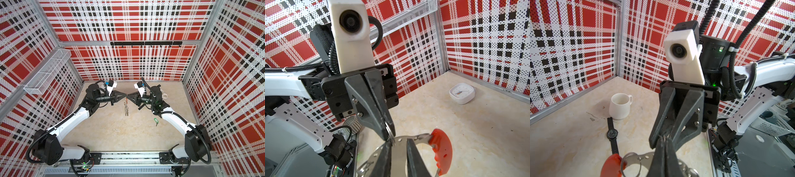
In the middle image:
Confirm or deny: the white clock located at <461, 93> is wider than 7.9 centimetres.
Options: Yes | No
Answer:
Yes
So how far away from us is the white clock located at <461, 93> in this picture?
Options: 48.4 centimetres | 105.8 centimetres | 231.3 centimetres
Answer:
48.4 centimetres
